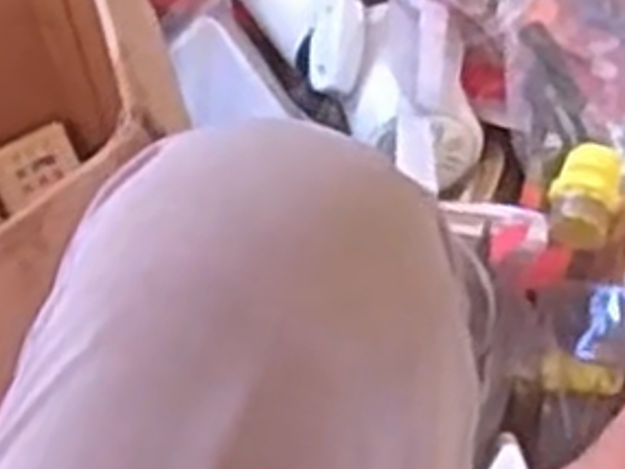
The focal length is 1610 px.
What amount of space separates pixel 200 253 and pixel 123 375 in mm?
42

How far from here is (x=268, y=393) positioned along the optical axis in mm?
445

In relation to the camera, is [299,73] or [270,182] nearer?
[270,182]

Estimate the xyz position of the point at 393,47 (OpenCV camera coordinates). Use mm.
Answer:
(48, -112, 958)

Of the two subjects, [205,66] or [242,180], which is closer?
[242,180]

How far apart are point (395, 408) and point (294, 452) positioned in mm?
36

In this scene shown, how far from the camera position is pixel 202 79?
1016mm

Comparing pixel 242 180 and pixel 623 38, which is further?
pixel 623 38

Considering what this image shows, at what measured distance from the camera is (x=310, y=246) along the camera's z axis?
18.06 inches

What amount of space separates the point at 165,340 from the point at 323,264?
5.0cm

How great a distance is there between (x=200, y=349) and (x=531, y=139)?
51.0cm

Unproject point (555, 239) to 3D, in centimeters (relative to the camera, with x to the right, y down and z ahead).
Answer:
(13.3, 0.3, 89.0)

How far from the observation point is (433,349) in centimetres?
48.4

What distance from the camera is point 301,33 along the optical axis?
101.2cm

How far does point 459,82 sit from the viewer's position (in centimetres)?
95.7

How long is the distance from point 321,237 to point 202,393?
56 millimetres

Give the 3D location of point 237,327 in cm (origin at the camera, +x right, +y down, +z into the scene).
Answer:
(-2.1, 2.6, 44.9)

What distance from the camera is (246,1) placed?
3.369 feet

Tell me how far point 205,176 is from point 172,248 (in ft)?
0.087

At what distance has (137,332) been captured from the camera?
1.489 ft

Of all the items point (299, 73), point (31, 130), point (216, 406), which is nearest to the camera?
point (216, 406)

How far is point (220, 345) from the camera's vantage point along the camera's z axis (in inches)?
17.60

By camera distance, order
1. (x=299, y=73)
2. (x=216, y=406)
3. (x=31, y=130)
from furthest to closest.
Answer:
(x=299, y=73) → (x=31, y=130) → (x=216, y=406)
